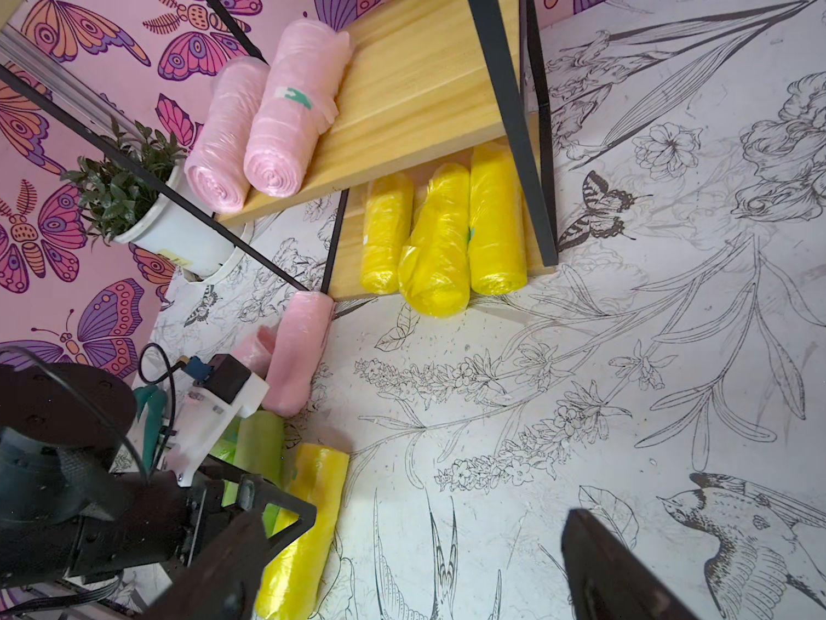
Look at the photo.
Which way is the yellow roll at (287,592), left or right of the gripper jaws?
left
What lateral correction lines the TCP up with the stray pink roll at (309,309) (cm)? Digits only. Positive means right.
-12.7
If we only count the gripper's forward direction, how far is the yellow roll at (287,592) from the fingertips (cm)? Digits only.
12.5
Distance from the jaw tips to the stray pink roll at (309,309) along the approach axis (cm)? Digits only.
34.2
